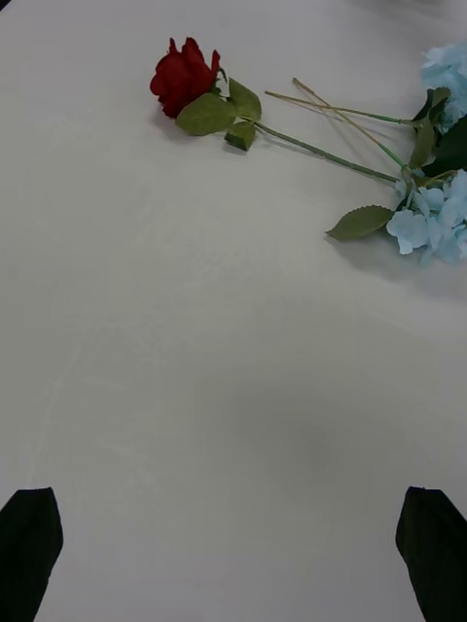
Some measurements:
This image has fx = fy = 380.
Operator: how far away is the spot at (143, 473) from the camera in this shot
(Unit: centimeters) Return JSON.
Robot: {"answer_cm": 31.4}
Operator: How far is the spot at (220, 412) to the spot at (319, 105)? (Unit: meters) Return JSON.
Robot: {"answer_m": 0.411}
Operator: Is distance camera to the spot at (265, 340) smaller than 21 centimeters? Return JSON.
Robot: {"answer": false}
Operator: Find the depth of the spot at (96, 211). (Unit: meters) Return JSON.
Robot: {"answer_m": 0.396}
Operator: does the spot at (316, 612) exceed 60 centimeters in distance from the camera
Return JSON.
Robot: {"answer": false}
